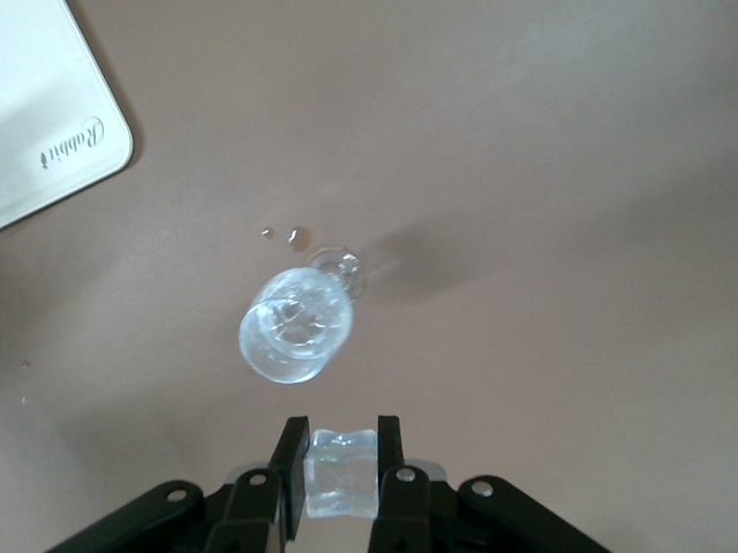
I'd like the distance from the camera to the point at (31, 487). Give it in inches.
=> 23.1 in
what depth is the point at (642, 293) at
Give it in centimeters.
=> 46.1 cm
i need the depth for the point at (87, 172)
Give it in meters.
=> 0.481 m
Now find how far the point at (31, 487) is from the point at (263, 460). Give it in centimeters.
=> 32.5 cm
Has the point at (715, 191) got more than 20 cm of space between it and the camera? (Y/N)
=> Y
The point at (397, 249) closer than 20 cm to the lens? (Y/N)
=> N
